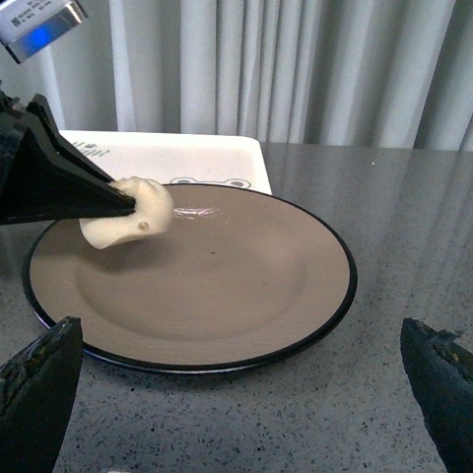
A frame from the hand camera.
estimated depth of the cream-white bun seen at (154,214):
0.25 m
the cream-white bun seen at (154,214) horizontal side vs hand:
Left
the plate seen at (247,280) left-right relation to gripper:
Right
tool tip to the plate seen at (247,280) along axis:
0.16 m
